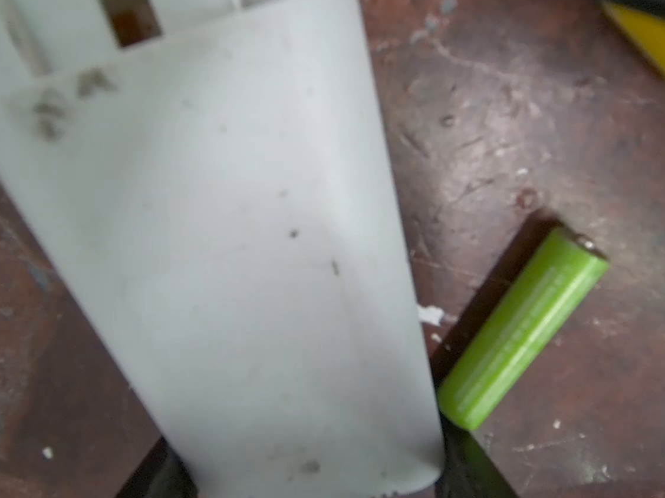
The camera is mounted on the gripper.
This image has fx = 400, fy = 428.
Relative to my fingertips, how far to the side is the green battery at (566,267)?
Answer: Looks like 0.04 metres right.
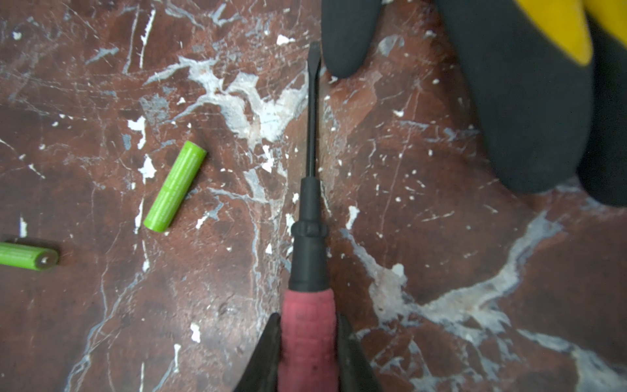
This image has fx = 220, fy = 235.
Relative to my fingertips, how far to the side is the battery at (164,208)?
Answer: Looks like 0.07 metres left.
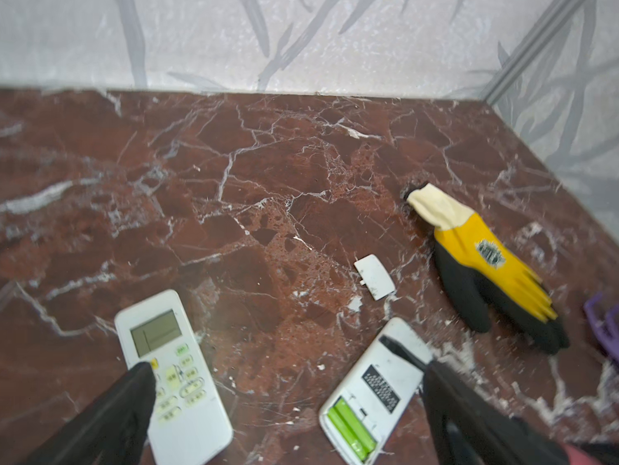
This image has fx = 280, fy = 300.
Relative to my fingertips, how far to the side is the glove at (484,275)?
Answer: Looks like 0.25 metres right.
